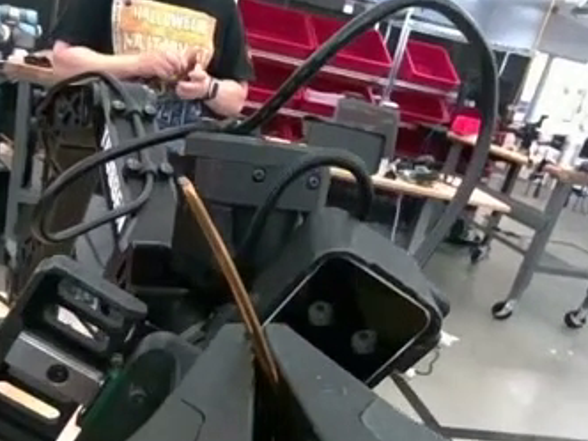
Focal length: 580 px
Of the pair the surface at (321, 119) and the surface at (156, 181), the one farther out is the surface at (321, 119).
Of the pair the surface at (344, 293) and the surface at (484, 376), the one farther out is the surface at (484, 376).
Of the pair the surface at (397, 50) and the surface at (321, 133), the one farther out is the surface at (397, 50).
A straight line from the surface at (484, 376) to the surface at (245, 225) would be 3.0 metres long.
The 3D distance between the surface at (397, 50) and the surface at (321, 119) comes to 1.0 metres.
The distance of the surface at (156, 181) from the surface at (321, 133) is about 3.0 metres.
